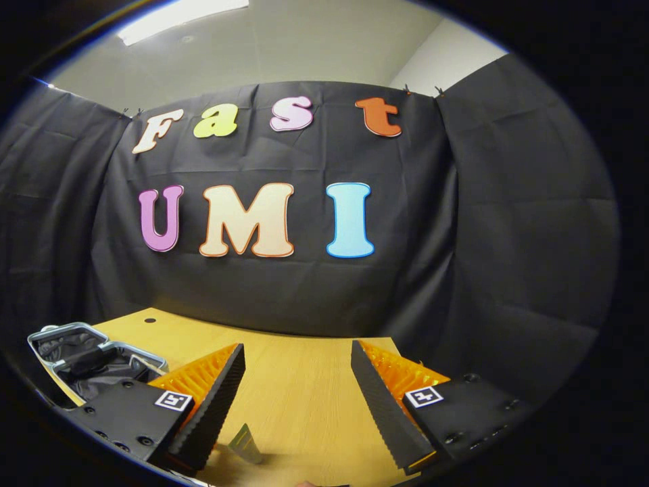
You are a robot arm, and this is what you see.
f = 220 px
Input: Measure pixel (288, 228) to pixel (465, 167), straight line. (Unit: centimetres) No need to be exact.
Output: 82 centimetres.
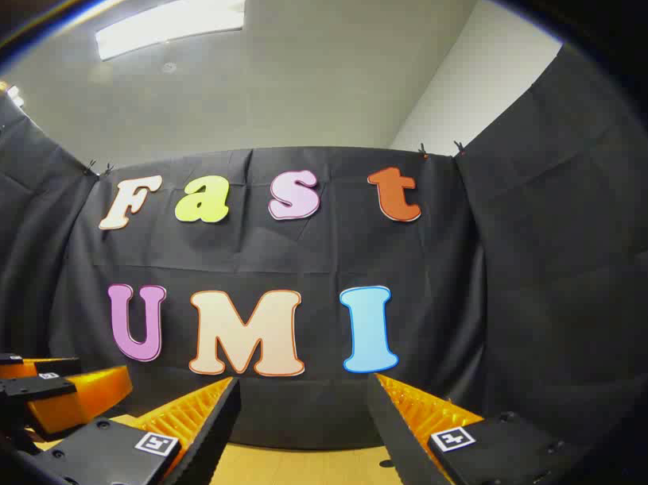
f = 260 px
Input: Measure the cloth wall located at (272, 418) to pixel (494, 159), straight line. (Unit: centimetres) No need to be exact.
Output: 133 centimetres.
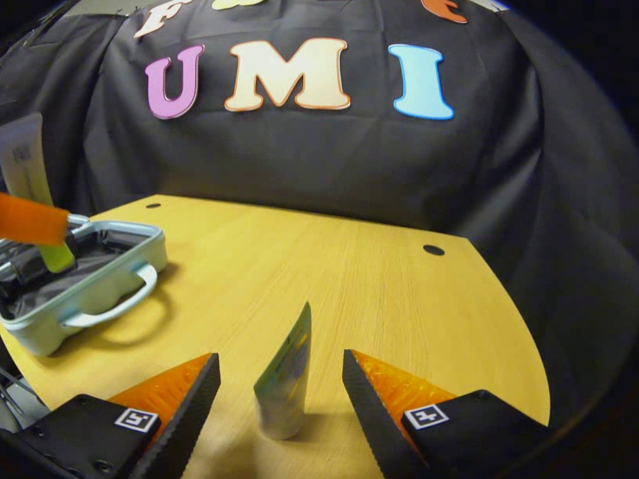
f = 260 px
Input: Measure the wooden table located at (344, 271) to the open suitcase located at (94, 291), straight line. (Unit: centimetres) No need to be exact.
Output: 39 centimetres.
